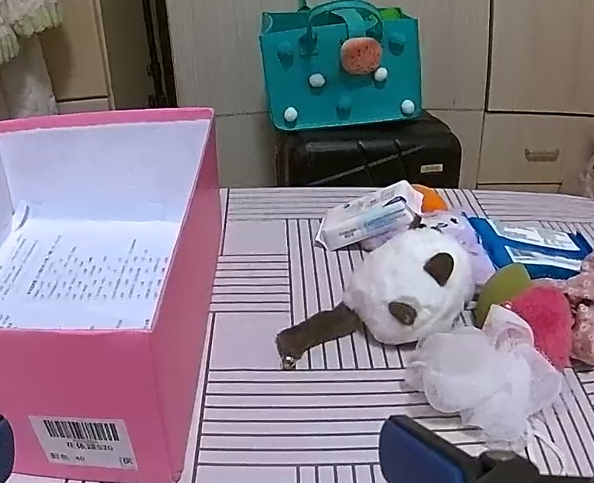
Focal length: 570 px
<question>What depth would a depth sensor at the camera report for point [146, 210] in cm? Roughly is fine. Format: JSON</question>
<answer>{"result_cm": 50}</answer>
<question>What's farther from the viewpoint: point [35, 1] or point [9, 147]? Format: JSON</question>
<answer>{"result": "point [35, 1]"}</answer>
<question>Estimate the true distance between point [146, 210] and point [35, 1]. In cm, please. Roughly is fine. Format: JSON</question>
<answer>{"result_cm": 77}</answer>
<question>By what amount is point [161, 222] deeper than point [540, 357] in cm? Roughly is fine. Format: JSON</question>
<answer>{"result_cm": 19}</answer>
<question>Estimate how far point [307, 32] lies from point [161, 222] in the physical scene. In cm, please. Roughly is fine. Format: JSON</question>
<answer>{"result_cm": 59}</answer>
<question>depth from camera for point [307, 32]
In cm, please. Roughly is fine. Format: JSON</question>
<answer>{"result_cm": 95}</answer>
<question>Could you estimate how far point [368, 96] is from the camera in cm? Roughly is fine. Format: JSON</question>
<answer>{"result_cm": 105}</answer>
